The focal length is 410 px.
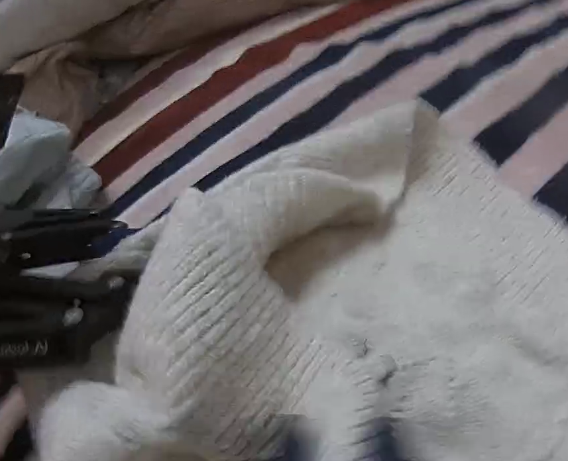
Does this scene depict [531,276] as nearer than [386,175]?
Yes

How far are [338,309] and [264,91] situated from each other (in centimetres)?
27.7

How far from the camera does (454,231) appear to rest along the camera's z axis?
0.623 feet

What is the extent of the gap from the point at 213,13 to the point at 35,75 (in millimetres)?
281

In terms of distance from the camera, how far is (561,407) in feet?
0.39

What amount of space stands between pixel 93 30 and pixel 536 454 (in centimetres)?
69.4

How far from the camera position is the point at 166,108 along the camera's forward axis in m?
0.45

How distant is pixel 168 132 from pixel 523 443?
39.4 centimetres

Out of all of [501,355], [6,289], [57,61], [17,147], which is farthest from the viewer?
[57,61]

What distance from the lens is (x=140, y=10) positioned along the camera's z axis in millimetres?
559

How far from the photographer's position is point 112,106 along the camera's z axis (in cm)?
53.1

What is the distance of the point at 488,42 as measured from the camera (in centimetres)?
34.9

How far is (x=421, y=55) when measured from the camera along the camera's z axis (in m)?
0.36

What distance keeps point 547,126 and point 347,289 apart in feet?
0.67

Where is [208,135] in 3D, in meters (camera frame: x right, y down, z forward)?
(-0.069, -0.089, 0.363)

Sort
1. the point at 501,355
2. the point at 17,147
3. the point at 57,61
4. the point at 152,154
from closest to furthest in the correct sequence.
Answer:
1. the point at 501,355
2. the point at 17,147
3. the point at 152,154
4. the point at 57,61

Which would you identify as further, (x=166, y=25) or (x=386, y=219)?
(x=166, y=25)

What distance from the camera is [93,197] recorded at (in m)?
0.35

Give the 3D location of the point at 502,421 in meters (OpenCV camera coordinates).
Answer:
(0.082, 0.069, 0.125)

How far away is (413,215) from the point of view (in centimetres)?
20.5

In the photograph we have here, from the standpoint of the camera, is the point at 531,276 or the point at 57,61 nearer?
the point at 531,276

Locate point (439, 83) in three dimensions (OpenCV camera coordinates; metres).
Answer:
(0.125, -0.131, 0.314)

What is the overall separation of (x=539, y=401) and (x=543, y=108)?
0.24 m
